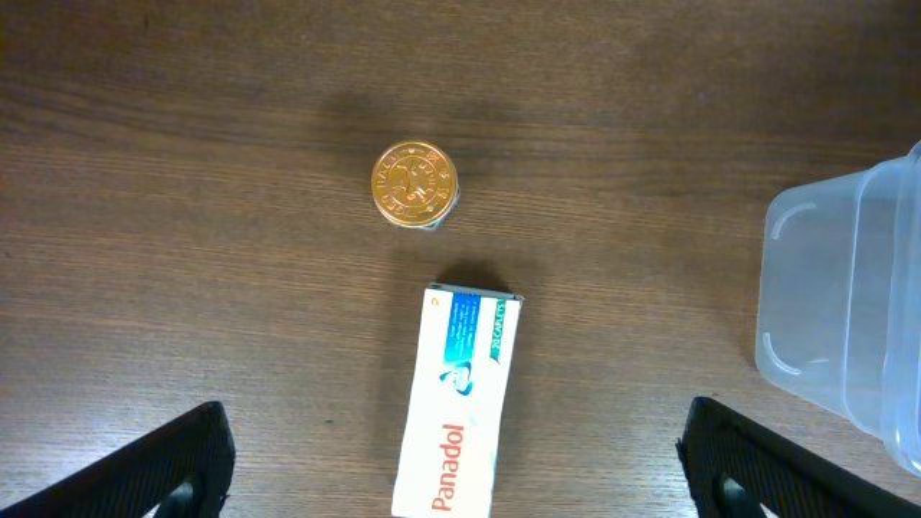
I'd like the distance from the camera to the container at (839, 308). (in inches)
It's about 7.8 in away.
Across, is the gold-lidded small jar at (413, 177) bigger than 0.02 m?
Yes.
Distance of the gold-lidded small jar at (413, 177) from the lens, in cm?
About 21.3 cm.
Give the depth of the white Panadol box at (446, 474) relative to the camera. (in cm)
I'd estimate 23.1 cm.
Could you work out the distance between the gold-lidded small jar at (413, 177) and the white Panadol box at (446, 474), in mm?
roughly 146 mm
